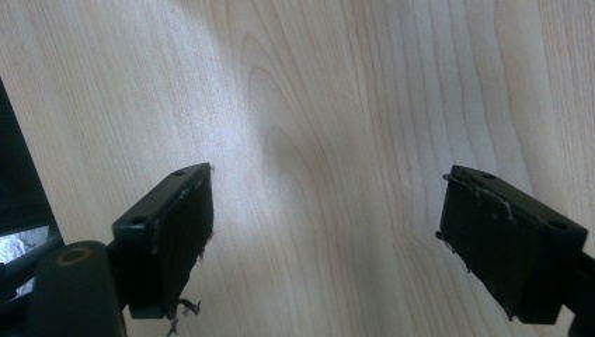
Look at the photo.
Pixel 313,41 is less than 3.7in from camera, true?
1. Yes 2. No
2
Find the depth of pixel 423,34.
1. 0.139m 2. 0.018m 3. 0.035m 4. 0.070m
1
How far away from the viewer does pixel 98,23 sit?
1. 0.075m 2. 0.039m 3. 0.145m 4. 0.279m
3
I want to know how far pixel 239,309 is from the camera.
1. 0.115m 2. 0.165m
2
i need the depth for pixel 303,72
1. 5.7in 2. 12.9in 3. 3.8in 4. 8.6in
1
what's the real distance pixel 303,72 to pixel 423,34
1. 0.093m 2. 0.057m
2
